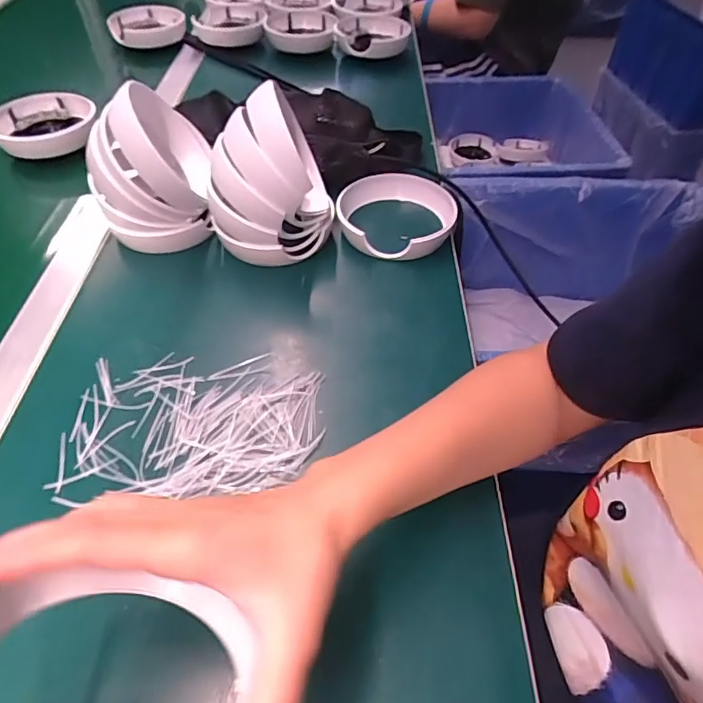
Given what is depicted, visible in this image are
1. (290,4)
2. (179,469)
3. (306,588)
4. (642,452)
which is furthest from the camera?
(290,4)

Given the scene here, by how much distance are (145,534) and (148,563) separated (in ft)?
0.034

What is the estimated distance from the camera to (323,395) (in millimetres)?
388

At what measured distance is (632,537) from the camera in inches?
10.73

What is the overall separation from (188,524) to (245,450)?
149 millimetres

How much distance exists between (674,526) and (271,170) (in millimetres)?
359

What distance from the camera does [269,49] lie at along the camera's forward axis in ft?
2.657

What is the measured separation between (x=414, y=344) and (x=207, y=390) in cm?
17.1

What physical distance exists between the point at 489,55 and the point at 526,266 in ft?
2.646

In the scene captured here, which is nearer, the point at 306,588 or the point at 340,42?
the point at 306,588

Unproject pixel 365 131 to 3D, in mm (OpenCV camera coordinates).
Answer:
(16, -254, 589)

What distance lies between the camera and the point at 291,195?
42.7 centimetres

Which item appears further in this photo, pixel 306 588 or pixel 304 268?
pixel 304 268

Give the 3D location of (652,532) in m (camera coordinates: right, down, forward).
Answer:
(0.153, 0.092, 0.259)

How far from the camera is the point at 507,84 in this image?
1.320 m

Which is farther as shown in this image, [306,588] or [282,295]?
[282,295]

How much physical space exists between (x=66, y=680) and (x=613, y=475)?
316 millimetres

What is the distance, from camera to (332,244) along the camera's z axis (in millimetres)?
522

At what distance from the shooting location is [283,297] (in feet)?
1.698

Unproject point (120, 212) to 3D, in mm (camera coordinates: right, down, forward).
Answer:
(-209, -125, 462)

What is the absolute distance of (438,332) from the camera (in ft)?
1.431

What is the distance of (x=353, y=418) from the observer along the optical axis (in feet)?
1.236

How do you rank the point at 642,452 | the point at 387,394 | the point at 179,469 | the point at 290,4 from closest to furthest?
1. the point at 642,452
2. the point at 179,469
3. the point at 387,394
4. the point at 290,4
